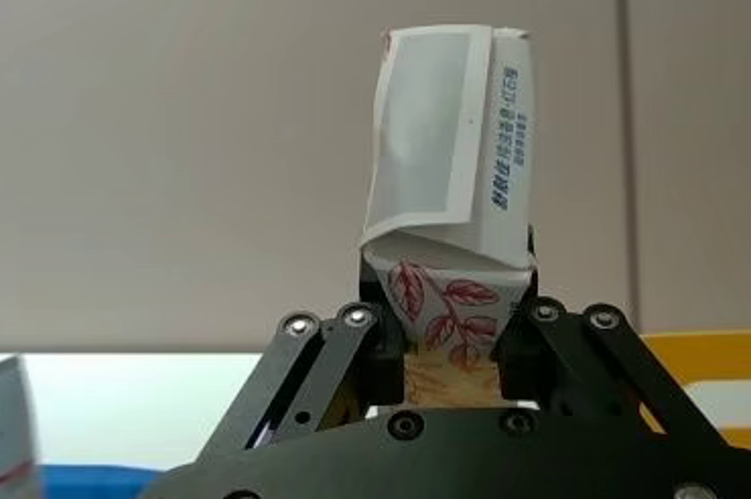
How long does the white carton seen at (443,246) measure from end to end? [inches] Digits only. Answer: 3
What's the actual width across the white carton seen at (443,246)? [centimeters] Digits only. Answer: 3
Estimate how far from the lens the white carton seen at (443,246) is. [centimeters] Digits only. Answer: 15
